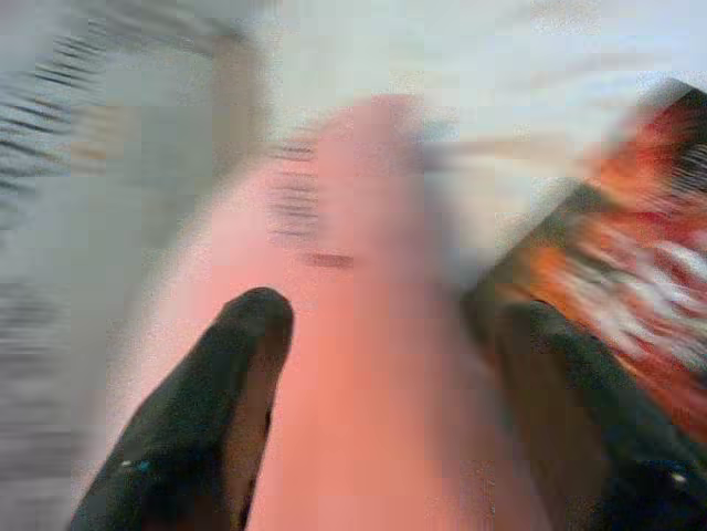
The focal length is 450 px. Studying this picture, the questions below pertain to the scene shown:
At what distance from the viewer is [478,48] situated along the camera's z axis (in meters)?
0.318

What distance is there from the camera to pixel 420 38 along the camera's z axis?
390 millimetres

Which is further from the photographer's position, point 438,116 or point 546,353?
point 438,116

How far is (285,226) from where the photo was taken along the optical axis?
211 millimetres

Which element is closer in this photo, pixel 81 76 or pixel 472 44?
pixel 472 44

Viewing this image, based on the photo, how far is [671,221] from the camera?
16.9 centimetres

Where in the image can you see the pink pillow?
(365, 333)

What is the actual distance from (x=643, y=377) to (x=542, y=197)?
0.109 m

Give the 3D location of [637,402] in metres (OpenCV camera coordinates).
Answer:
(0.041, 0.020, 0.066)

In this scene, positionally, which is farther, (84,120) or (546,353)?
(84,120)

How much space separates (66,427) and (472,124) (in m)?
0.338

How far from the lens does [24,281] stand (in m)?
0.350

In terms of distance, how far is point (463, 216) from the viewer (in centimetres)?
27.7

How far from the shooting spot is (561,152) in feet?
0.769

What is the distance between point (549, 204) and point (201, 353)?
19.2 cm

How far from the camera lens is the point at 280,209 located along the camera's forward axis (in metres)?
0.217

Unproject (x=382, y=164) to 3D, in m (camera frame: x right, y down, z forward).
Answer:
(0.012, -0.051, 0.228)

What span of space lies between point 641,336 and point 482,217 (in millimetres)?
119
